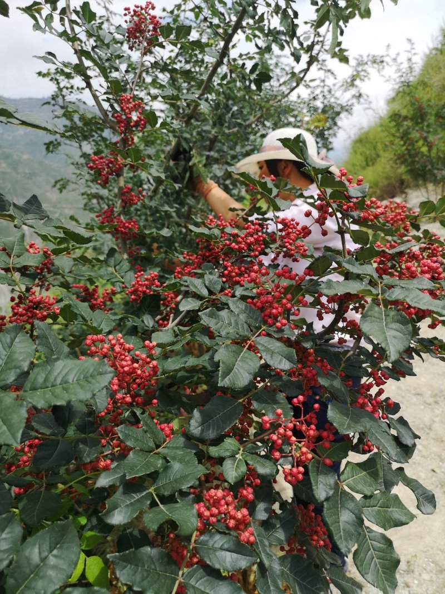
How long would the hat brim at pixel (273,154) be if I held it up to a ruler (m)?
About 0.35 m.
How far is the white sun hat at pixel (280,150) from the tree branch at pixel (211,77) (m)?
About 0.34 m.
